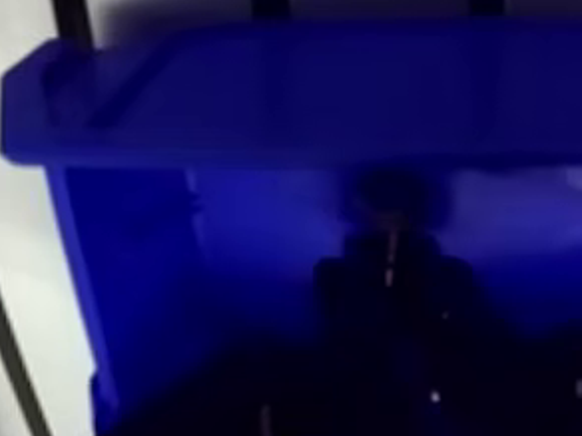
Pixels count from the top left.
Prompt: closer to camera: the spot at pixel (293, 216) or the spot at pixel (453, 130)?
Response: The spot at pixel (453, 130)

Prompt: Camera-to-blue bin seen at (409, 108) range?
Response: Approx. 0.121 meters

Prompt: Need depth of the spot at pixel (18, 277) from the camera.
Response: Approx. 0.222 meters

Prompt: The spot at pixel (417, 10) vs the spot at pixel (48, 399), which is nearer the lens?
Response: The spot at pixel (417, 10)

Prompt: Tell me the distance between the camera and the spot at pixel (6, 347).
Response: Approx. 0.243 meters

